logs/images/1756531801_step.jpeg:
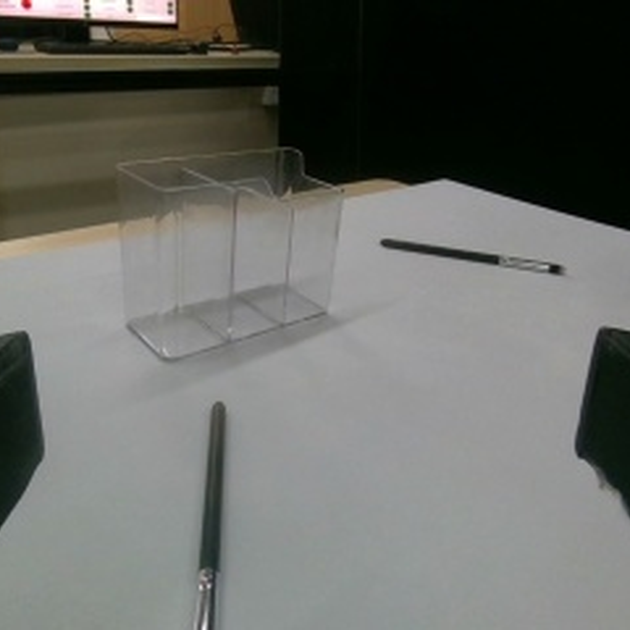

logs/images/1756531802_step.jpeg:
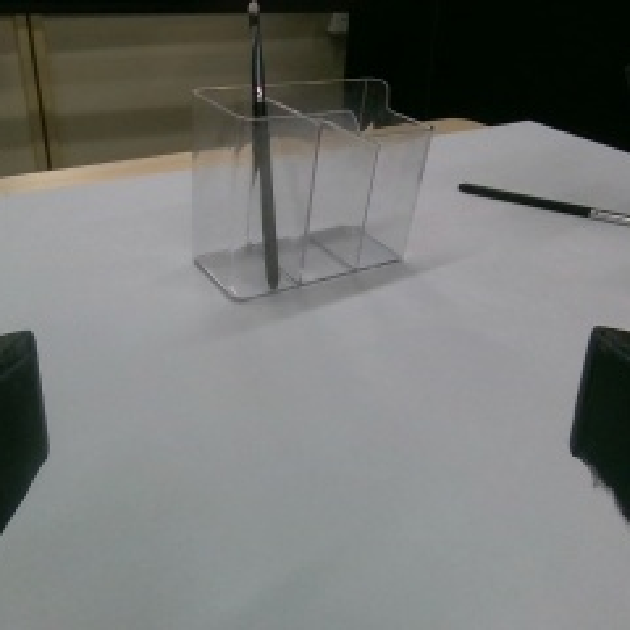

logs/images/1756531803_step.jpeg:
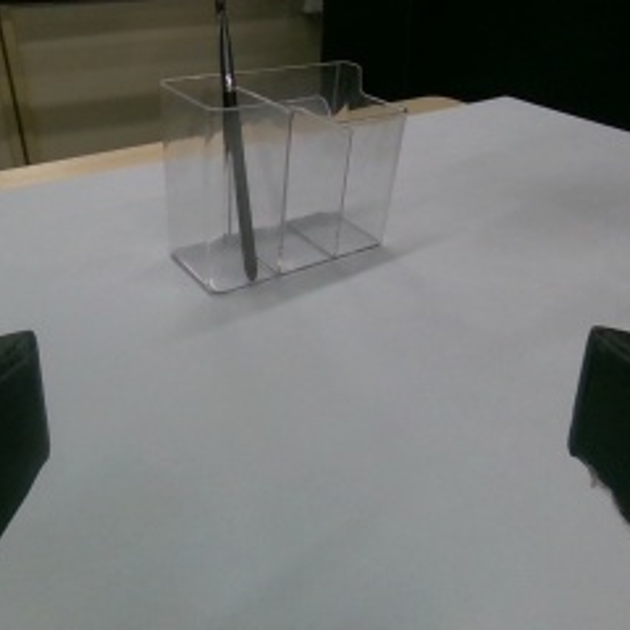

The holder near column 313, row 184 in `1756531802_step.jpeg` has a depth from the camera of 28.8 cm.
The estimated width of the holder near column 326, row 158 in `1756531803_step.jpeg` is 13.5 cm.
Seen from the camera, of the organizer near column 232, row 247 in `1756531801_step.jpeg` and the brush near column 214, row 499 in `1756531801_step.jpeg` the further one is the organizer.
